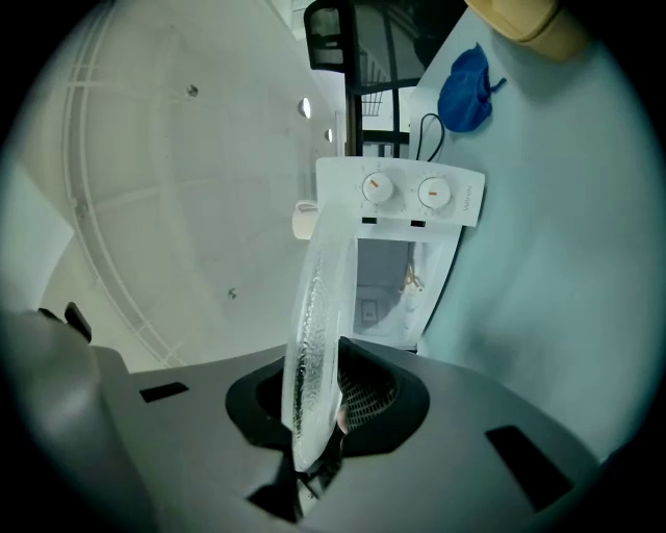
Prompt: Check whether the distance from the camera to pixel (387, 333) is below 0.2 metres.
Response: No

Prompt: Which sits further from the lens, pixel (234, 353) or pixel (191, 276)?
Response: Pixel (234, 353)

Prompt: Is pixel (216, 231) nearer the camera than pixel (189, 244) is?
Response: No

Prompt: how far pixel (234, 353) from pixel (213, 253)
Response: 1.85 metres

